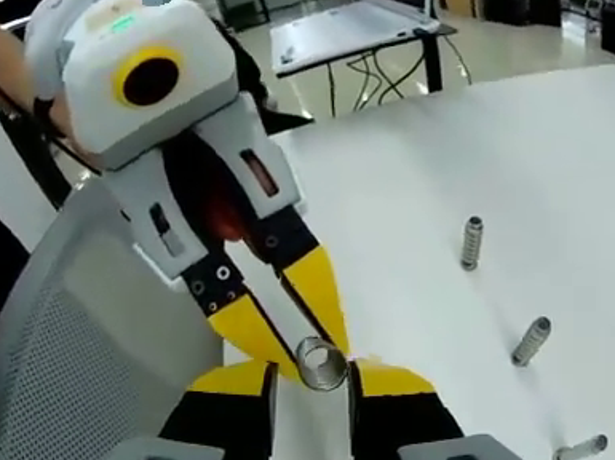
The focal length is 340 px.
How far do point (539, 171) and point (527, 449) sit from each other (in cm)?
32.9

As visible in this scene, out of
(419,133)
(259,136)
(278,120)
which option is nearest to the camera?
(259,136)

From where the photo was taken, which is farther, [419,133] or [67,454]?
[419,133]

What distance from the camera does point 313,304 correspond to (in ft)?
0.446

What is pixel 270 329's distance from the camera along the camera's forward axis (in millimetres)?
132

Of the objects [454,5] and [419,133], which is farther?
[454,5]

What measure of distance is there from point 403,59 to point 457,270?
2809mm

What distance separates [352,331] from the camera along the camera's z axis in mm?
278

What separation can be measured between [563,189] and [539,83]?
357mm

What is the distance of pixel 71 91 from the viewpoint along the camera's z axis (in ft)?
0.306

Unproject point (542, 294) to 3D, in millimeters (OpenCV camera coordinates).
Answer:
(210, 60, 246)

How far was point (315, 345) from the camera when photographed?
0.138m

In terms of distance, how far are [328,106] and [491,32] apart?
265.6cm

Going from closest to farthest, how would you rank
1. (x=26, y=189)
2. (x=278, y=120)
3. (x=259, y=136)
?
(x=259, y=136) → (x=278, y=120) → (x=26, y=189)

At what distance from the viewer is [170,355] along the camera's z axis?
288 millimetres

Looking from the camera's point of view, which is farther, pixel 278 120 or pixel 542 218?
pixel 278 120

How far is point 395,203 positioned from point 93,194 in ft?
1.045

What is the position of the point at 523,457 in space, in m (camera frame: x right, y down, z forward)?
(0.150, 0.162, 0.160)

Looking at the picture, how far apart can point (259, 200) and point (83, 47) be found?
97mm

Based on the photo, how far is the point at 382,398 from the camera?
8.1 centimetres

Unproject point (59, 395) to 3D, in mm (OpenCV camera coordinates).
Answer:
(-183, 126, 179)

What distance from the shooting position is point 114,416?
21.5 centimetres

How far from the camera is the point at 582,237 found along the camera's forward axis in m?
0.269
